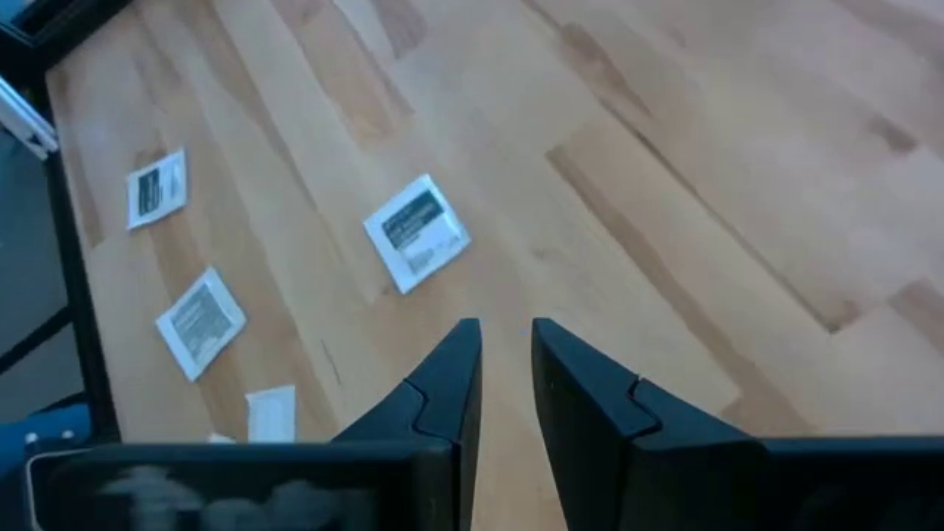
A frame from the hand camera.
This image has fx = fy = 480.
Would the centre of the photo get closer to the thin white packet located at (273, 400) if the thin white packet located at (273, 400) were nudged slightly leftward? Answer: No
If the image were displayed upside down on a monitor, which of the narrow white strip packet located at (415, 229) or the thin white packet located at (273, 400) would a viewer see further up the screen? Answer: The thin white packet
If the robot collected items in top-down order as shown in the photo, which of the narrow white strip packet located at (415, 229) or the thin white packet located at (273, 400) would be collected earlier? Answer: The narrow white strip packet
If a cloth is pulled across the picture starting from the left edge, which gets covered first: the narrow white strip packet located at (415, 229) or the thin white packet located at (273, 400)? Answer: The thin white packet
